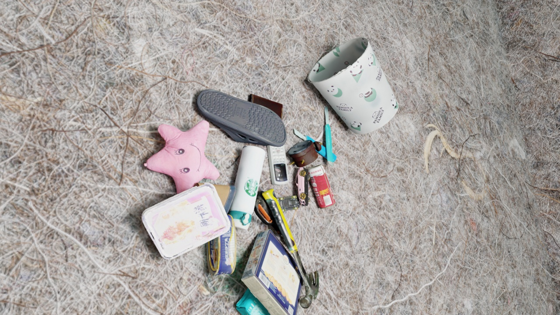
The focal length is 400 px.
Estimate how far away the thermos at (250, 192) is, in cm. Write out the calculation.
Edges: (254, 146), (238, 228)
Physical span parallel to the image plane ≈ 22.6 cm
Span in pixels = √((254 - 238)² + (228 - 146)²) = 84 px
Distance from the camera = focal length × physical span / span in pixels = 400 × 22.6 / 84 = 107.6 cm
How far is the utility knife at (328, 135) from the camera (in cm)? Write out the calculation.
Edges: (327, 106), (331, 165)
Physical span parallel to the image plane ≈ 19.9 cm
Span in pixels = √((331 - 327)² + (165 - 106)²) = 59 px
Distance from the camera = focal length × physical span / span in pixels = 400 × 19.9 / 59 = 134.9 cm
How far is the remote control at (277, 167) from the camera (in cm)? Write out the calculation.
Edges: (275, 146), (280, 184)
Physical span parallel to the image plane ≈ 11.5 cm
Span in pixels = √((280 - 275)² + (184 - 146)²) = 38 px
Distance from the camera = focal length × physical span / span in pixels = 400 × 11.5 / 38 = 121.1 cm
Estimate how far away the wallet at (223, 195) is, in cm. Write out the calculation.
Edges: (195, 183), (228, 212)
Physical span parallel to the image plane ≈ 11.1 cm
Span in pixels = √((228 - 195)² + (212 - 183)²) = 44 px
Distance from the camera = focal length × physical span / span in pixels = 400 × 11.1 / 44 = 100.9 cm
